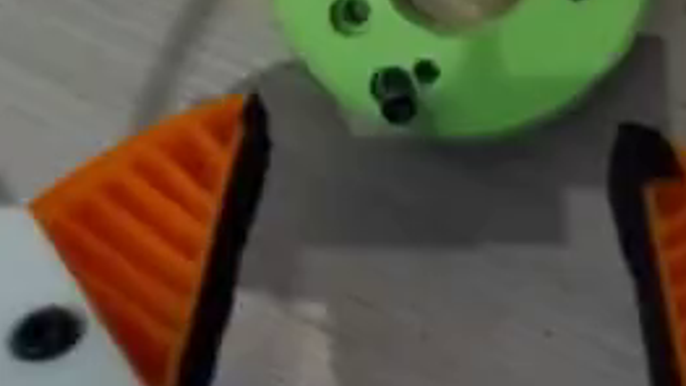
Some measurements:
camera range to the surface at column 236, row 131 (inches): 7.5
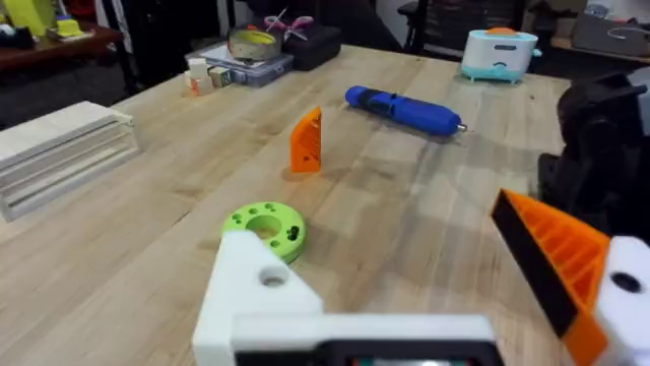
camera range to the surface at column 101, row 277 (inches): 13.9
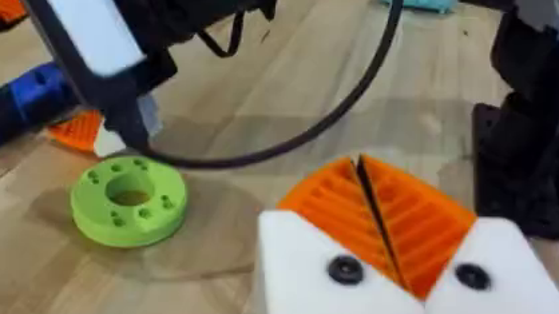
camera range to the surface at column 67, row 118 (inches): 18.2
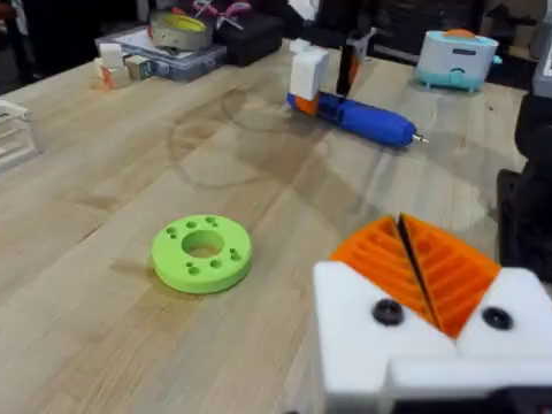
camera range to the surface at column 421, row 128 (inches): 25.7
